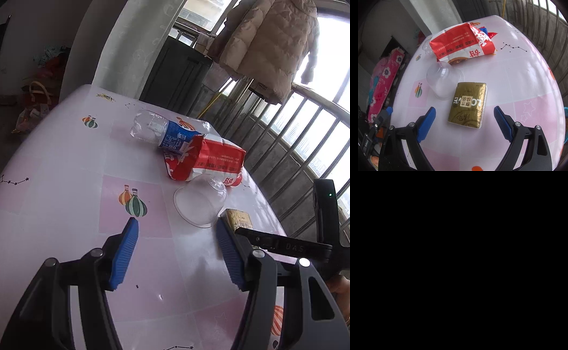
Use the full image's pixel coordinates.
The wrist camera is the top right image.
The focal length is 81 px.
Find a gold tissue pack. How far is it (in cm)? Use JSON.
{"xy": [467, 104], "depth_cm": 12.2}
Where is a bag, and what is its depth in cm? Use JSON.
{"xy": [461, 44], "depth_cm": 16.0}
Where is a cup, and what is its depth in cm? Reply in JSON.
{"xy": [442, 81], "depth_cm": 14.9}
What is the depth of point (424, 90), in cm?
21.5
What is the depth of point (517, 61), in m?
0.154
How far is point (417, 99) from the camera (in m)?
0.209
